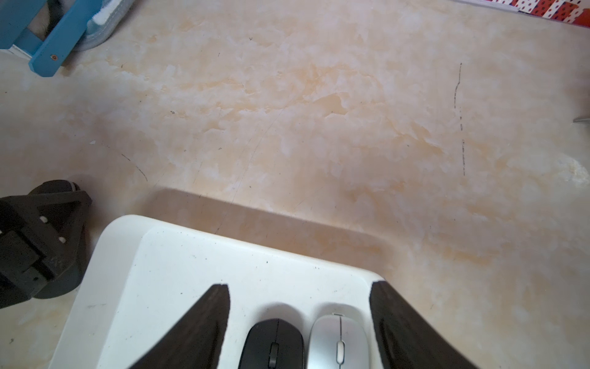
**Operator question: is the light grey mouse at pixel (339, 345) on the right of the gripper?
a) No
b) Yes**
b

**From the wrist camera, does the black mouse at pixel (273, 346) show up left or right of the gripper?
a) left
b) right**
a

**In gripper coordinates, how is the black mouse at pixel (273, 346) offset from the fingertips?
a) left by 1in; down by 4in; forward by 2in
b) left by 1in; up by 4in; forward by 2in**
a

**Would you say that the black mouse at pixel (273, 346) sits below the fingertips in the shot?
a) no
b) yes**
b

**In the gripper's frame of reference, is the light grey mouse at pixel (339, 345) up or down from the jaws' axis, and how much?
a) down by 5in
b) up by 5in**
a

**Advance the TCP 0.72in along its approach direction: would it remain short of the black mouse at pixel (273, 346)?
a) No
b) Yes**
b

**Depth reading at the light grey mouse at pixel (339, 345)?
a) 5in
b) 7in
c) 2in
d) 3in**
b

